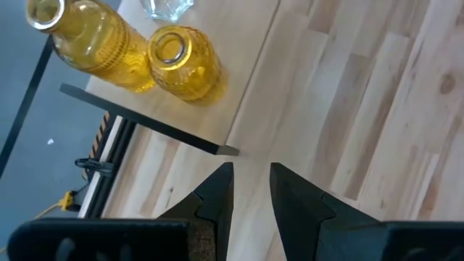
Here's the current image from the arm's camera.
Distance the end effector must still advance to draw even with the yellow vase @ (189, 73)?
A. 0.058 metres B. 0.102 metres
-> B
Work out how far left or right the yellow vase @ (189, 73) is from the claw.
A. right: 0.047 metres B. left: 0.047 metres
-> B
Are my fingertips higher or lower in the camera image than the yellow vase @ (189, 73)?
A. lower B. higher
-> A
